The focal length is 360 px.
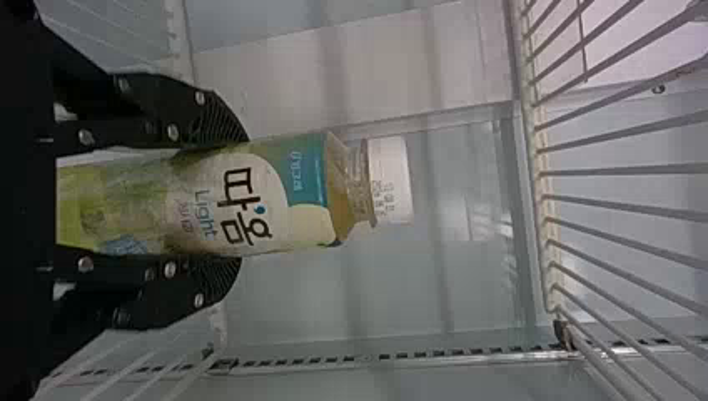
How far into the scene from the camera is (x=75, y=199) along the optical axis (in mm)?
159

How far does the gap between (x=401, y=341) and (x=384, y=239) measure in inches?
3.44

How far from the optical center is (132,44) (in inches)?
12.16

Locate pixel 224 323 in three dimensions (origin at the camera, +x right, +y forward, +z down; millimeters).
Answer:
(-119, 318, 110)

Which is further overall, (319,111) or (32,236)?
(319,111)

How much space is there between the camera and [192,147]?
0.535ft

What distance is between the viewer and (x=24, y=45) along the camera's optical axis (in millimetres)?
85

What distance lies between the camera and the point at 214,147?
160 millimetres

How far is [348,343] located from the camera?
320 mm

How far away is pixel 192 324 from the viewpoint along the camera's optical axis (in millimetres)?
324

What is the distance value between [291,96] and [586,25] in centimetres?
23.0

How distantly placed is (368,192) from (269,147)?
4.6 centimetres

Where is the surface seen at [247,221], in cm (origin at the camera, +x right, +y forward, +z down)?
(-4.6, 14.9, 0.9)

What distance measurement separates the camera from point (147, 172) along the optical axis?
158 mm

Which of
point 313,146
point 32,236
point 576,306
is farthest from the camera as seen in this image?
point 576,306

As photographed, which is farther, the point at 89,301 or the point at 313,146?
the point at 313,146

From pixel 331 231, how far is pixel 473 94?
19.4 centimetres

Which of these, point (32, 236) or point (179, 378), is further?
point (179, 378)

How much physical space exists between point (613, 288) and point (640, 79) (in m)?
0.16

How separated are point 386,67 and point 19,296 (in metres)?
0.27

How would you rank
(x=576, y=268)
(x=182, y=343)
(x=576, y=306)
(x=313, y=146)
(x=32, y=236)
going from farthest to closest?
(x=182, y=343) → (x=576, y=268) → (x=576, y=306) → (x=313, y=146) → (x=32, y=236)

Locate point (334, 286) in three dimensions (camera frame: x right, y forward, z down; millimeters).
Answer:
(-23, 332, 80)

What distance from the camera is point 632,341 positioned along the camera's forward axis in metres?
0.18
